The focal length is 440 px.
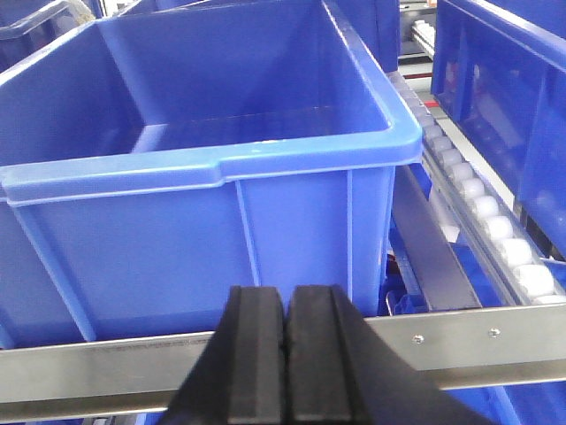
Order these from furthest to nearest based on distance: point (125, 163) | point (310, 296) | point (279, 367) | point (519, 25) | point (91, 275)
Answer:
1. point (519, 25)
2. point (91, 275)
3. point (125, 163)
4. point (310, 296)
5. point (279, 367)

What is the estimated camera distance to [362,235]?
0.30m

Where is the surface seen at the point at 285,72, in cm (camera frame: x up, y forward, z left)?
(19.2, 67.4, -0.4)

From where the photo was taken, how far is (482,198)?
0.49 meters

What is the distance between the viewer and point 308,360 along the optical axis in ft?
0.27

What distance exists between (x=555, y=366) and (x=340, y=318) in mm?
370

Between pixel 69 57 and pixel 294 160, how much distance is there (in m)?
0.41

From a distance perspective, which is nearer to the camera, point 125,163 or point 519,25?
point 125,163

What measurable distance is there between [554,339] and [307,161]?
0.26 metres

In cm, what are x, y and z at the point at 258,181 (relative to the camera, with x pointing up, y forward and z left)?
(1.0, 26.2, 1.5)

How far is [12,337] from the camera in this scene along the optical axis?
1.129 ft

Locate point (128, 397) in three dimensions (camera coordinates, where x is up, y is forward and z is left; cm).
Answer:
(-17.1, 37.5, 13.1)

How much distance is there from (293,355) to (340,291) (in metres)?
0.03

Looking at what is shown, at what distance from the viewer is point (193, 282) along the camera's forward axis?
1.027 ft

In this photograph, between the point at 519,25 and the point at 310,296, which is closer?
the point at 310,296

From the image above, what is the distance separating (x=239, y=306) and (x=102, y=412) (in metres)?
0.33

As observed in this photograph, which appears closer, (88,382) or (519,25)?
(88,382)

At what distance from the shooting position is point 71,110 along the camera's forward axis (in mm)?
522

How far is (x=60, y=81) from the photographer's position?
50.2cm

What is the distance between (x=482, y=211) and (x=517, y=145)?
7.7 centimetres

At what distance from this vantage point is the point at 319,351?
3.36 inches

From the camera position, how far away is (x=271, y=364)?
0.261 feet

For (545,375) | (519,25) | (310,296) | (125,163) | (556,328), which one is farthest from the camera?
(519,25)
